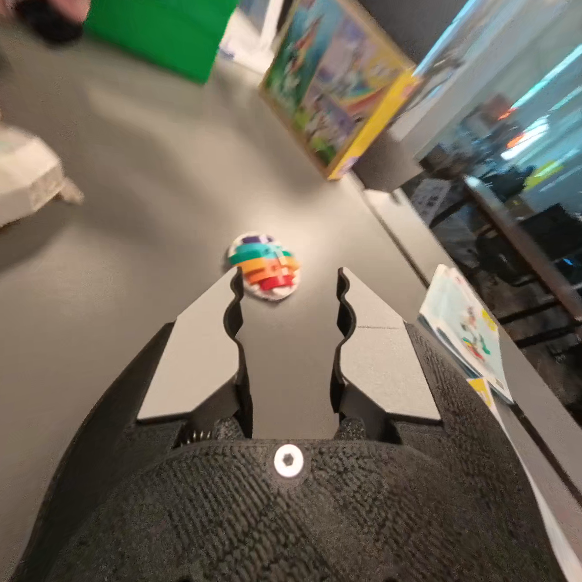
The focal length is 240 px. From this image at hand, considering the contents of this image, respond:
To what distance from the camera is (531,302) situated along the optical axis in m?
3.88

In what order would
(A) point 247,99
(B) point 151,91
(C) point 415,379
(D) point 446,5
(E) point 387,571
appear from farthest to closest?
(D) point 446,5 > (A) point 247,99 > (B) point 151,91 > (C) point 415,379 > (E) point 387,571

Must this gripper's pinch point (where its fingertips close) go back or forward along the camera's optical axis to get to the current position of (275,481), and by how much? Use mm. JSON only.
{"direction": "back", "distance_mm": 106}

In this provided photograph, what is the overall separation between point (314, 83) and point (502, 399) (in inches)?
18.64

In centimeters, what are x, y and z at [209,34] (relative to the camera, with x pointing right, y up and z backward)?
(-8.7, 27.4, -26.0)

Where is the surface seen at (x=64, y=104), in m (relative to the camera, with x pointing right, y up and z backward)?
(-0.169, 0.139, -0.182)

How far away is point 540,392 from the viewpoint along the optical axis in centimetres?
37.4

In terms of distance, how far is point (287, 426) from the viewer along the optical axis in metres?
0.15

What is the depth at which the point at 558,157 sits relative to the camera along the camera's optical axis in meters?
4.12

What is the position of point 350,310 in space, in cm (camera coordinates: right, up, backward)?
(2.4, -0.8, -9.9)

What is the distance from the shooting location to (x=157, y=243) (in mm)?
166

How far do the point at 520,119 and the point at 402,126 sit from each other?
2021mm

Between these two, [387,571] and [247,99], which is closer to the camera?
[387,571]

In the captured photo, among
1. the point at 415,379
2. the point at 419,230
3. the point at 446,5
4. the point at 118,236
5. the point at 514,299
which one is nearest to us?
the point at 415,379

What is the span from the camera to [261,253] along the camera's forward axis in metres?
0.20

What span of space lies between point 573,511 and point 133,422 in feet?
1.44

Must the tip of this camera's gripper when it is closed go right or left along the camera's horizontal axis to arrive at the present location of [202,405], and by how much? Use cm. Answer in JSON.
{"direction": "left", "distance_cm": 2.3}

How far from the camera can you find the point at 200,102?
11.09 inches

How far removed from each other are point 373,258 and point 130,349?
27.7 centimetres

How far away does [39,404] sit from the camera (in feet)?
0.33

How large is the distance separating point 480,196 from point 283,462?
7.680 feet

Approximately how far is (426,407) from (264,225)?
20.3 centimetres

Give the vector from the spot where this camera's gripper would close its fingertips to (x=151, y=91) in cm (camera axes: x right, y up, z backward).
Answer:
(-14.0, 18.6, -9.1)

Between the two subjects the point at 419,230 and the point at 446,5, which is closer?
the point at 419,230

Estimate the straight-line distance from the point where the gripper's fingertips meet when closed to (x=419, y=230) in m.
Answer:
0.41

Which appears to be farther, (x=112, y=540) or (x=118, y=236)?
(x=118, y=236)

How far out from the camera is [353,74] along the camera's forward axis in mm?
294
